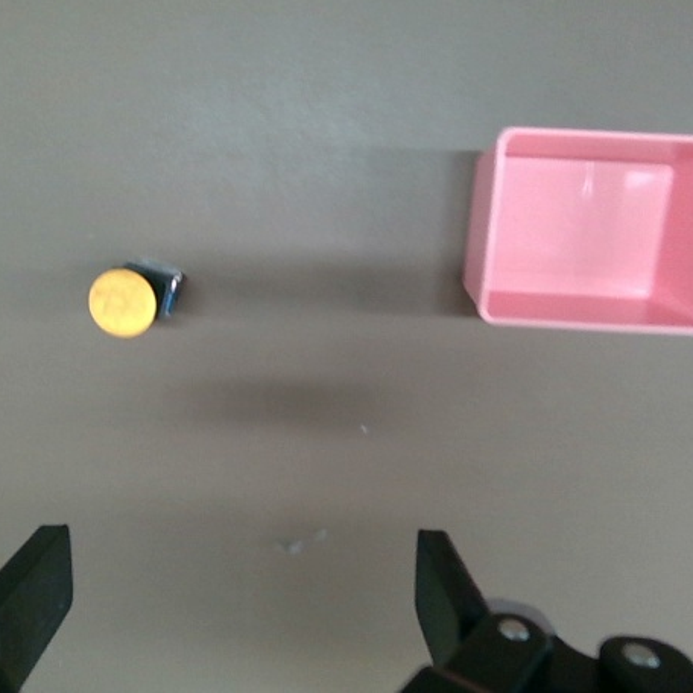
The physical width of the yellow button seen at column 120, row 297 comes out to 0.04 metres.
